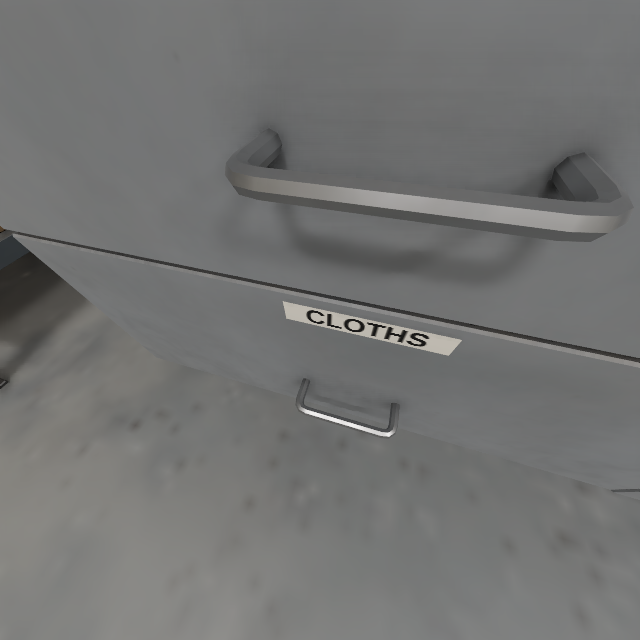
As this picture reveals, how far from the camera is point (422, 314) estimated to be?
0.161 m

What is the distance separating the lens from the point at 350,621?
1.009 feet

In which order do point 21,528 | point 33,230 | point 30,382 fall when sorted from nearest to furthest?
point 33,230, point 21,528, point 30,382

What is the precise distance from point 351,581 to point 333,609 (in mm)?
36

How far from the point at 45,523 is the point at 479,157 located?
675 millimetres

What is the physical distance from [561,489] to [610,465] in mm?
210

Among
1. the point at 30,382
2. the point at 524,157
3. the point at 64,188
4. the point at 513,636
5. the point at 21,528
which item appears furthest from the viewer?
the point at 30,382

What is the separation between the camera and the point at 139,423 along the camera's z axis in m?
0.458

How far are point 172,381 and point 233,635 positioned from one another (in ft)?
1.298

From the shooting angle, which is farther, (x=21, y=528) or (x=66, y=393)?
(x=66, y=393)

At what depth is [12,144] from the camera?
0.140 meters

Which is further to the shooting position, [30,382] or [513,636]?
[30,382]

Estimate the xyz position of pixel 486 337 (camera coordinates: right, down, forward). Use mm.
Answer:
(107, 11, 153)

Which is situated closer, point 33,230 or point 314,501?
point 33,230

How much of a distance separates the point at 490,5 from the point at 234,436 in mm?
523

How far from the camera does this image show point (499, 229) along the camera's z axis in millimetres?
64

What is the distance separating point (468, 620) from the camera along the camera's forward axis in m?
0.307

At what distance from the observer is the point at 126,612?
315mm

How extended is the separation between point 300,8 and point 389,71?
31mm

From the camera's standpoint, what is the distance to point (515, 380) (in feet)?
0.590

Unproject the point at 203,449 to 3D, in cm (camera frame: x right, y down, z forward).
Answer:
(-21.0, 23.3, 42.9)

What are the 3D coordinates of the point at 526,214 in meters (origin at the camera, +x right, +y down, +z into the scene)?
(0.052, -0.026, 0.060)

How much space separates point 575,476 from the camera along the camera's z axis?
11.68 inches
